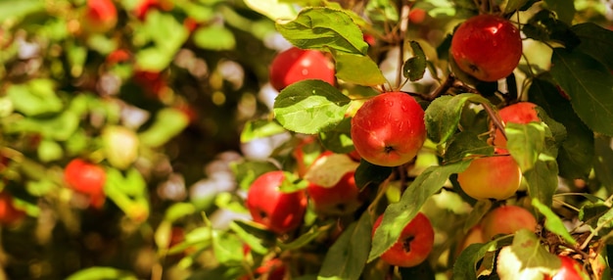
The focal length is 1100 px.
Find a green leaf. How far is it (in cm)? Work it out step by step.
Pixel: (410, 205)
Opposite edges: (368, 260), (467, 161)
Size in pixels = sqrt((467 - 368)^2 + (260 - 161)^2) = 140 px
Real size ≈ 8.6 cm
Depth = focal length * real size / size in pixels = 1100 * 8.6 / 140 = 67.6 cm
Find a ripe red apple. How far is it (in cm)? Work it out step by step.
Pixel: (389, 129)
Opposite edges: (361, 157), (416, 101)
Size in pixels = sqrt((416 - 361)^2 + (157 - 101)^2) = 78 px
Real size ≈ 5.1 cm
Depth = focal length * real size / size in pixels = 1100 * 5.1 / 78 = 71.9 cm
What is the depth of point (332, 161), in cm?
87.8
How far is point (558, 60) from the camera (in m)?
0.81
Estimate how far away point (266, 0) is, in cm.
86.2
